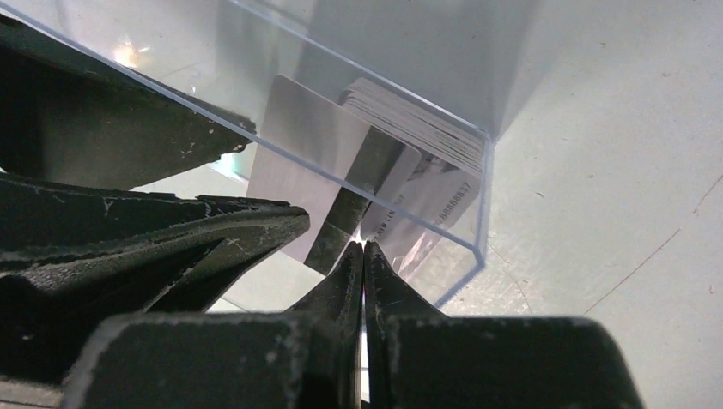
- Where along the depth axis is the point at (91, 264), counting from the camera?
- About 3.2 in
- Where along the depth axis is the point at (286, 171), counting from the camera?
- About 5.5 in
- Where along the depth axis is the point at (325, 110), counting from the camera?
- About 4.7 in
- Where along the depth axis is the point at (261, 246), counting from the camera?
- About 4.8 in
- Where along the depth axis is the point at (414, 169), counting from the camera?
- About 4.8 in
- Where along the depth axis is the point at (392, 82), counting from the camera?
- About 5.4 in
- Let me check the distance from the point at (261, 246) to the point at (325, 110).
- About 1.9 in
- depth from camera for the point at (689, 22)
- About 3.9 in
